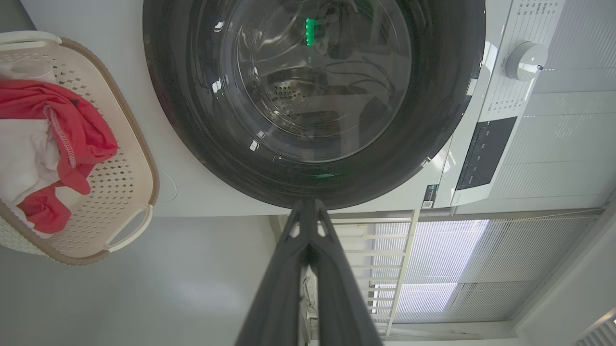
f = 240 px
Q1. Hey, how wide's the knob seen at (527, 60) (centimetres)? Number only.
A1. 5.0

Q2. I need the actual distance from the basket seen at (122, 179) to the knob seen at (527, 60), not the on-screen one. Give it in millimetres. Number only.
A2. 716

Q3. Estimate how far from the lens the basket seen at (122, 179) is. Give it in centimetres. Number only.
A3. 44.2

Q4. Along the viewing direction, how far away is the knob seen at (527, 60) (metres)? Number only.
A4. 0.340

